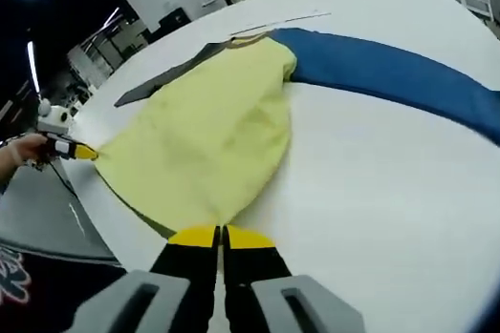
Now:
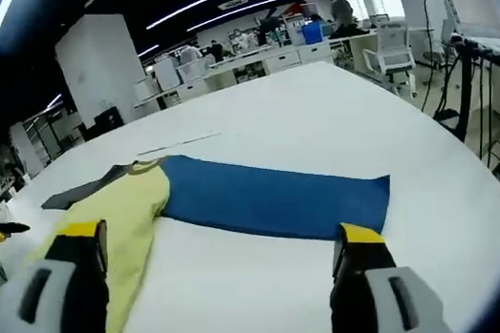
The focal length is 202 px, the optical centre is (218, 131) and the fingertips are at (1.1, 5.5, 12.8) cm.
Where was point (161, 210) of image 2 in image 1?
[290, 74]
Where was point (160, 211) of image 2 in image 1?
[289, 75]
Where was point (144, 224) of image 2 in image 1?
[276, 88]
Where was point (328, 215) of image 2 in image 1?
[466, 103]
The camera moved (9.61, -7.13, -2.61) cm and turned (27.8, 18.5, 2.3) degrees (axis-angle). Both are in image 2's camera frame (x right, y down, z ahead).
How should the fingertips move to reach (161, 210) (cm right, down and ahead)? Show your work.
Same point in image 1: (290, 74)
Lens distortion: too large to triangulate
Estimated depth ≈ 29.2 cm
Right of the camera ≈ -9.0 cm
Down from the camera ≈ 12.5 cm
Offset = (right, down, depth) - fingertips = (-9.0, 12.5, 29.2) - (1.1, 5.5, 12.8) = (-10.1, 7.0, 16.4) cm
Between the fingers? no
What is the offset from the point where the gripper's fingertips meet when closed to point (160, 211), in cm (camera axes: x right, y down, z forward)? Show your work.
Same point in image 1: (289, 75)
Lens distortion: too large to triangulate
Estimated depth ≈ 29.2 cm
Right of the camera ≈ -9.2 cm
Down from the camera ≈ 12.7 cm
Offset = (right, down, depth) - fingertips = (-9.2, 12.7, 29.2) - (1.1, 5.5, 12.8) = (-10.3, 7.2, 16.4) cm
Between the fingers? no
